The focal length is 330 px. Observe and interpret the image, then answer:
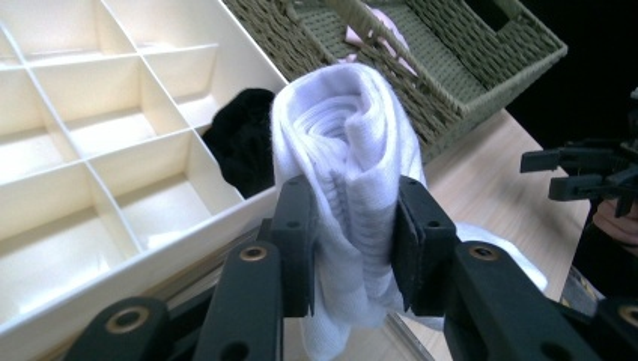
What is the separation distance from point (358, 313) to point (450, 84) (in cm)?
46.5

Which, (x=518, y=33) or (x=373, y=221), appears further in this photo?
(x=518, y=33)

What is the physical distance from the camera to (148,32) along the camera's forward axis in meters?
0.263

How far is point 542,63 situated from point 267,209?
1.109 feet

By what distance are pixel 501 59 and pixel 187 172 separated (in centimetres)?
49.8

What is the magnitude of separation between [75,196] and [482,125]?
0.477 m

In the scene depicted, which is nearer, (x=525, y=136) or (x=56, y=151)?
(x=56, y=151)

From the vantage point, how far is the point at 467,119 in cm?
24.1

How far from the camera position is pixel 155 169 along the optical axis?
201 millimetres

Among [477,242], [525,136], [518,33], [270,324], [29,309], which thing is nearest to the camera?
[270,324]

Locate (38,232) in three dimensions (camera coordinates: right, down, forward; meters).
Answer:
(-0.150, 0.028, 0.173)

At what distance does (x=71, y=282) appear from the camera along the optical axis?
0.169 meters

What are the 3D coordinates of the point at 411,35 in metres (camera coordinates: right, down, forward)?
(0.148, -0.229, 0.513)

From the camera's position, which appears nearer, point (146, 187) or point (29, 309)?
point (29, 309)

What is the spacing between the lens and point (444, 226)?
72 mm

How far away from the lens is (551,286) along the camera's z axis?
1.130ft

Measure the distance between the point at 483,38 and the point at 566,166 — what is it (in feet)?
0.850

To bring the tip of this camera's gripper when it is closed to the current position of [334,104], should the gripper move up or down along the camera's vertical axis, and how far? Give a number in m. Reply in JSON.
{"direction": "up", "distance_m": 0.030}

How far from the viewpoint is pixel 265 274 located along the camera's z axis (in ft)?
0.203

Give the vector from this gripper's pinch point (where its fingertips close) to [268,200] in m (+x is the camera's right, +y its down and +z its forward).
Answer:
(-0.036, 0.004, 0.055)

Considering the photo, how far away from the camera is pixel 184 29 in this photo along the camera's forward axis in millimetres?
256

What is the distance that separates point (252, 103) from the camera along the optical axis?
8.03 inches

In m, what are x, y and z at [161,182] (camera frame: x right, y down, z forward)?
(-0.103, 0.002, 0.214)

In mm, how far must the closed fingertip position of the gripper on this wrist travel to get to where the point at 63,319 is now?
116

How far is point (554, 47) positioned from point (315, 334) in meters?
0.532

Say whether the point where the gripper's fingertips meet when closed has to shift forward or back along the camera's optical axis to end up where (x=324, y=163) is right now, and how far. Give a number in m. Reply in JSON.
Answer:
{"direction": "back", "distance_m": 0.019}

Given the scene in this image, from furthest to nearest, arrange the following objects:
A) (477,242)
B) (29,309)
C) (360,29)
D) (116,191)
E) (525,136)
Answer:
(525,136)
(360,29)
(116,191)
(29,309)
(477,242)
